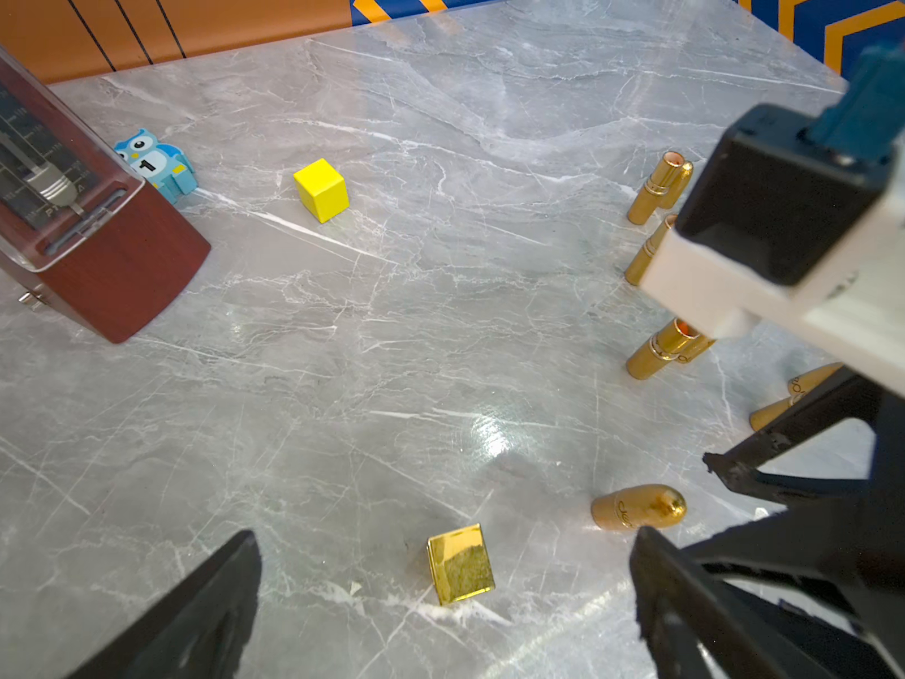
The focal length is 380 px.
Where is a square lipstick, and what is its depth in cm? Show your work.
Position in the image: (460, 564)
Edge pixels: (431, 573), (488, 558)
Apparent span = sqrt((488 - 431)^2 + (573 - 558)^2) = 59 px
Actual span ≈ 2.3 cm
Distance = focal length * actual span / apparent span = 380 * 2.3 / 59 = 14.8 cm
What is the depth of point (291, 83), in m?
0.40
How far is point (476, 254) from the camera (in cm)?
31.4
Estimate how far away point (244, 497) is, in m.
0.22
